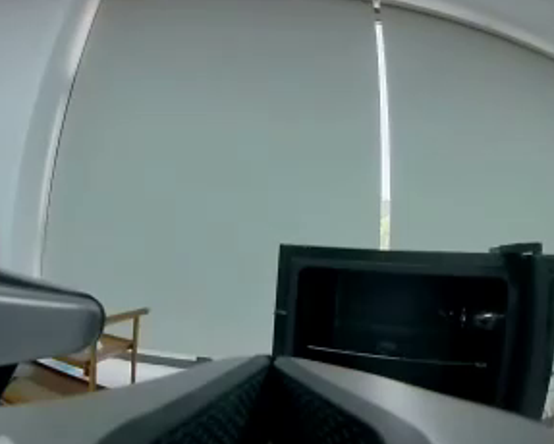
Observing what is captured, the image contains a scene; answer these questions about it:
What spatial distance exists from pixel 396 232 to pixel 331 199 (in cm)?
37.2

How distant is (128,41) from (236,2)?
2.193 ft

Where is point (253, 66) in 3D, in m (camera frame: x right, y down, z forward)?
(-0.120, -0.821, 1.420)

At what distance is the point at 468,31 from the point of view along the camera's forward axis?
1.523m

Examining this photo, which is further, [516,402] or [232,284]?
[232,284]

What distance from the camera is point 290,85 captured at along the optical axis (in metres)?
1.422

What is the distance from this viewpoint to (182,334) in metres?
1.312

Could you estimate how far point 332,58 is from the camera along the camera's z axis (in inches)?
57.03

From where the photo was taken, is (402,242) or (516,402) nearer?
(516,402)

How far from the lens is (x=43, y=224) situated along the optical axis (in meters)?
1.299

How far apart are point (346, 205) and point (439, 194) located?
0.523m

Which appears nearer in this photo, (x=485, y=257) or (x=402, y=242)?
(x=485, y=257)

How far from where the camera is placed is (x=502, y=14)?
1406 millimetres

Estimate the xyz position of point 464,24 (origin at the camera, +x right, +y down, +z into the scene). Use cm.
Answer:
(126.0, -131.6, 152.6)

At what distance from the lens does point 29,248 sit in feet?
4.019

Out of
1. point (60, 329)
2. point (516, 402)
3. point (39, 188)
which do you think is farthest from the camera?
point (39, 188)

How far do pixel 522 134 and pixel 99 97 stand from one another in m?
2.532

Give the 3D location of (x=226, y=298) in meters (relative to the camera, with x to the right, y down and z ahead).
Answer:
(-0.236, 0.360, 1.334)

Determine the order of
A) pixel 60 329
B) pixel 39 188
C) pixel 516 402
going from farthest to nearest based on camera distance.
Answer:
1. pixel 39 188
2. pixel 516 402
3. pixel 60 329

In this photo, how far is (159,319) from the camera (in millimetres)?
1310

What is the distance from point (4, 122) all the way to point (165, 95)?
877 millimetres

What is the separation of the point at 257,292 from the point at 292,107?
934 mm

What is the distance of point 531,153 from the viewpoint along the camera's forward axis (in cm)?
148.1
